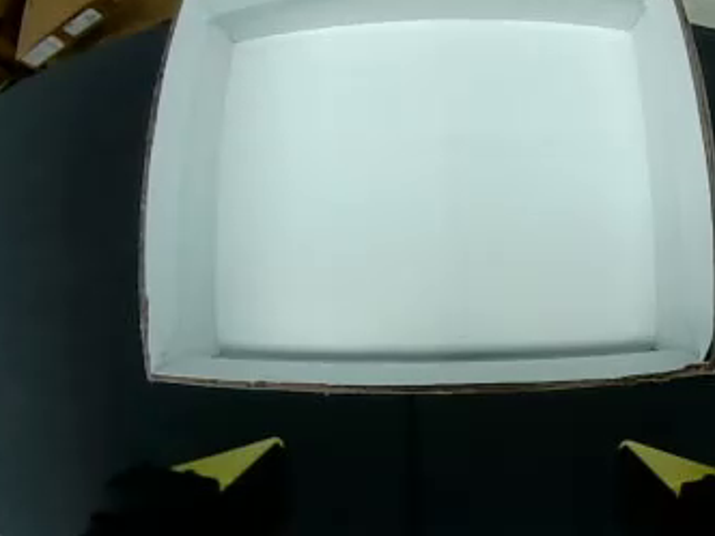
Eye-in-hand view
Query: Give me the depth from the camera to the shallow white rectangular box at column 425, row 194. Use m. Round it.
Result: About 0.35 meters
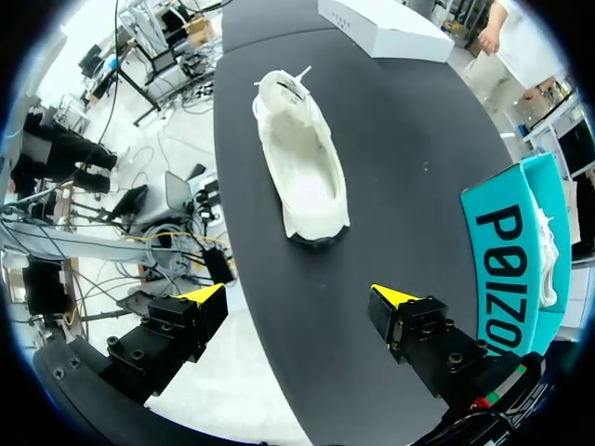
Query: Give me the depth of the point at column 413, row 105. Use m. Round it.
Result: About 0.31 meters
